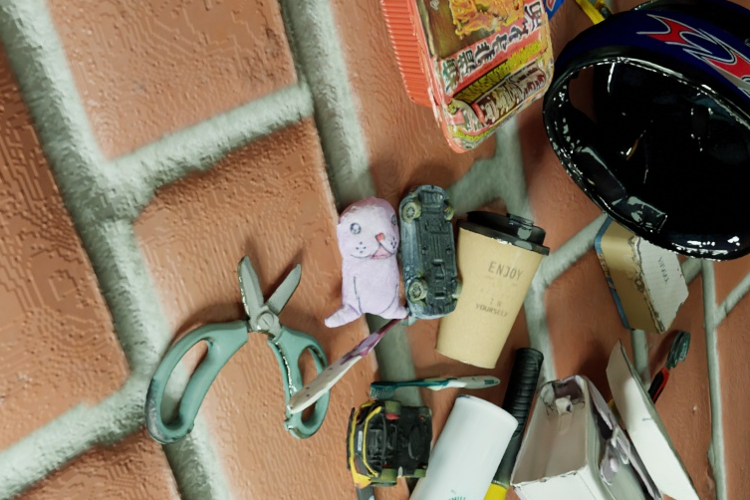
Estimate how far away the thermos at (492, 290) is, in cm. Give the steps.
Opposite edges: (508, 213), (479, 368)
True size across the view ≈ 14.8 cm
Apparent size = √((508 - 479)² + (368 - 213)²) = 158 px
Focal length ≈ 910 px
Distance = focal length × true size / apparent size = 910 × 14.8 / 158 = 85.2 cm
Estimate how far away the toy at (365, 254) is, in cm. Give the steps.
Opposite edges: (373, 196), (384, 319)
True size across the view ≈ 10.2 cm
Apparent size = √((384 - 373)² + (319 - 196)²) = 123 px
Distance = focal length × true size / apparent size = 910 × 10.2 / 123 = 75.5 cm
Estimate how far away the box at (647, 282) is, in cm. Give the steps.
Opposite edges: (608, 217), (652, 332)
True size across the view ≈ 15.4 cm
Apparent size = √((652 - 608)² + (332 - 217)²) = 123 px
Distance = focal length × true size / apparent size = 910 × 15.4 / 123 = 113.9 cm
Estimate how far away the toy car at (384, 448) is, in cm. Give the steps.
Opposite edges: (389, 399), (389, 486)
True size across the view ≈ 7.6 cm
Apparent size = 486 - 399 = 87 px
Distance = focal length × true size / apparent size = 910 × 7.6 / 87 = 79.5 cm
